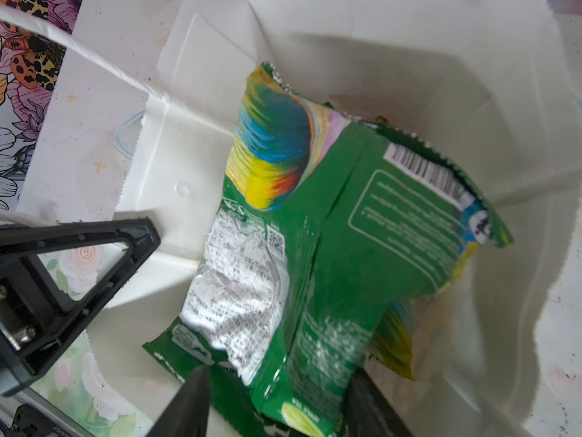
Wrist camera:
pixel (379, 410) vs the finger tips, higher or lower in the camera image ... lower
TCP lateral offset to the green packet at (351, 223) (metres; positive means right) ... 0.025
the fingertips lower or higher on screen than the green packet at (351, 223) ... lower
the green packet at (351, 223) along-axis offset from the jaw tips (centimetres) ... 1.9
